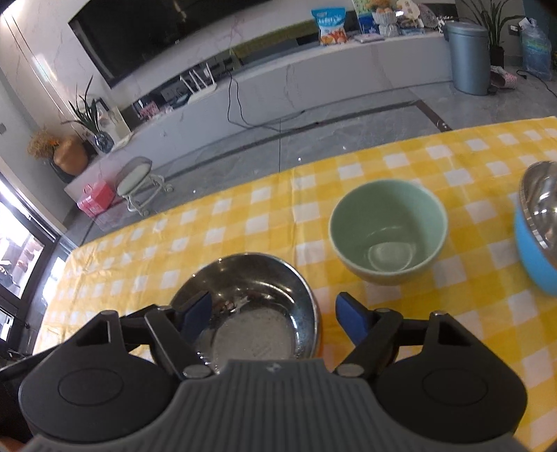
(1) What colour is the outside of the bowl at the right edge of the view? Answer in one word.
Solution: Blue
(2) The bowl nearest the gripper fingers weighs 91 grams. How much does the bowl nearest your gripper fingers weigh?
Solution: 91 grams
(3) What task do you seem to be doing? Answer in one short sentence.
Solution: I seem to be reaching for one of the bowls on the table with my gripper.
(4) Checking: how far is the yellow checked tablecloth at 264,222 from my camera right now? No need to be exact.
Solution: 32 centimeters
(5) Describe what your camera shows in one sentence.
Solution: Black gripper fingers are in front of several bowls on a checked cloth, with a grey tiled floor and a white ledge holding various items behind.
